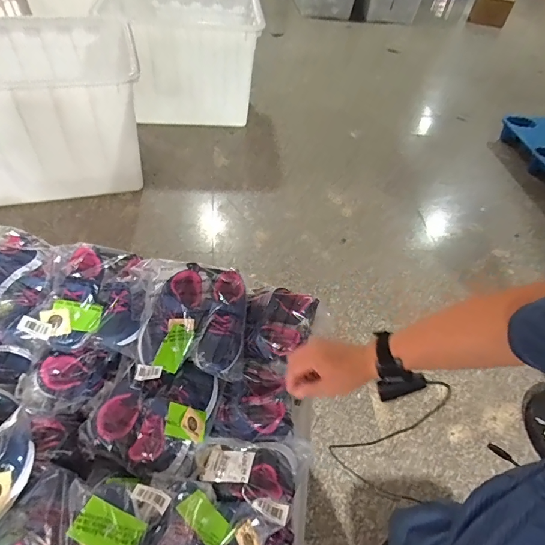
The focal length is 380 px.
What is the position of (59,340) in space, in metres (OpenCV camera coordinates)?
(-0.366, 0.117, 0.655)

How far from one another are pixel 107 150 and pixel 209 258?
719 millimetres

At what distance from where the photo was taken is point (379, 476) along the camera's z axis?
1.312 m

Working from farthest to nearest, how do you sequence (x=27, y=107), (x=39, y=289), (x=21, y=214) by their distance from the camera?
1. (x=21, y=214)
2. (x=27, y=107)
3. (x=39, y=289)

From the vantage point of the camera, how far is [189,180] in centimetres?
224.8

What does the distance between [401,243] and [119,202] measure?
61.16 inches

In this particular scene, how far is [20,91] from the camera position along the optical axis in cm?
151.2

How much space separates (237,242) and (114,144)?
2.477 ft

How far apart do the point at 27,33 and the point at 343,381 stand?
227.3 cm

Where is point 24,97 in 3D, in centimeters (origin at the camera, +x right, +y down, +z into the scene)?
(-99.8, -70.4, 153.6)

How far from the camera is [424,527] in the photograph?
0.477 metres

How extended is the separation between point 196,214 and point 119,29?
0.972 m

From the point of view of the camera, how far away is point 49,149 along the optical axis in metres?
1.760

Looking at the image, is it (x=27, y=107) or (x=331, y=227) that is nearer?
(x=27, y=107)

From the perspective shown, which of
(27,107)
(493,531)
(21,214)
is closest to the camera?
(493,531)

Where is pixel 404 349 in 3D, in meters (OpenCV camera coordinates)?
(0.173, 0.100, 0.499)

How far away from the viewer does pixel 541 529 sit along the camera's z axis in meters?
0.283

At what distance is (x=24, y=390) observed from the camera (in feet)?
2.205

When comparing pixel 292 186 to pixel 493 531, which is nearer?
pixel 493 531

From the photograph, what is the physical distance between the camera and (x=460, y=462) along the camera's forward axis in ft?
4.466

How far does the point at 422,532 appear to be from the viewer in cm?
47.7

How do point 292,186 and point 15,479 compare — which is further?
point 292,186

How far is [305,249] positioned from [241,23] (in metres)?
1.602
